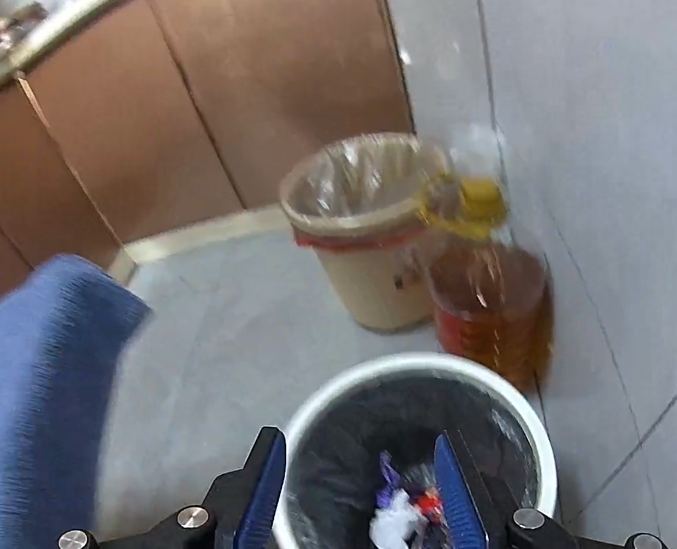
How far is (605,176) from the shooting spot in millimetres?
262

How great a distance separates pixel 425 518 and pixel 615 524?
0.201 m

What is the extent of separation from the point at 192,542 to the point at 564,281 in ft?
1.465

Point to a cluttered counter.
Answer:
[16,18]

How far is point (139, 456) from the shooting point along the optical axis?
68.5 centimetres

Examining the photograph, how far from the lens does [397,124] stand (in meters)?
0.866

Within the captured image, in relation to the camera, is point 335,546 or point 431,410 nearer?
point 335,546

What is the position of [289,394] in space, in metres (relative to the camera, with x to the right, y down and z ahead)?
(-0.087, 0.209, 0.705)

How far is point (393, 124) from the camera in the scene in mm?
867

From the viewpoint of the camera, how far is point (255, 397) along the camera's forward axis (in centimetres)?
72.1

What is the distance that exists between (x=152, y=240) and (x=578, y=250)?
3.587 feet

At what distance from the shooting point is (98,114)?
2.770 feet

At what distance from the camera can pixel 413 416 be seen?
41.3cm

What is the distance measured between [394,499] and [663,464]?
0.281 m

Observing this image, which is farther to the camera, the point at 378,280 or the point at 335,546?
the point at 378,280

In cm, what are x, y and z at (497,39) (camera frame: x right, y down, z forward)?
(21.1, -33.5, 47.8)

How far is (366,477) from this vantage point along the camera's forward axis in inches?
16.51
